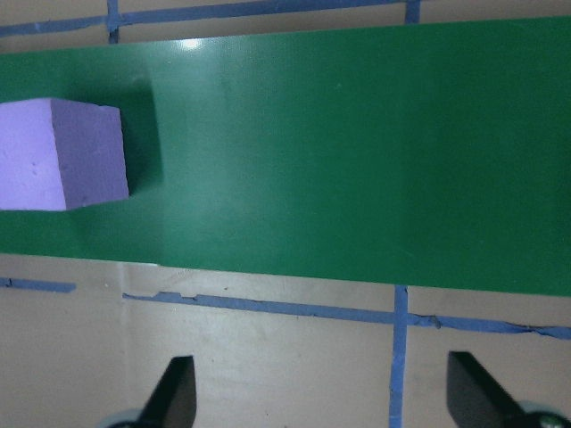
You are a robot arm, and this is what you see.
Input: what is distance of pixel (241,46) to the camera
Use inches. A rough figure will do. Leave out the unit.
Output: 10
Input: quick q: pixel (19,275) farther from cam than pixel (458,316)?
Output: yes
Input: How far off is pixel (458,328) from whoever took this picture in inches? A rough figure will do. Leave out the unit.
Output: 12
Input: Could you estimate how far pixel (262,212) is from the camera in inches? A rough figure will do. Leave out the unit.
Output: 11
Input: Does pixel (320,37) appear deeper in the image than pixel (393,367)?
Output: no
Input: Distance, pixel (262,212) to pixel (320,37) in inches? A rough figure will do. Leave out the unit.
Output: 4
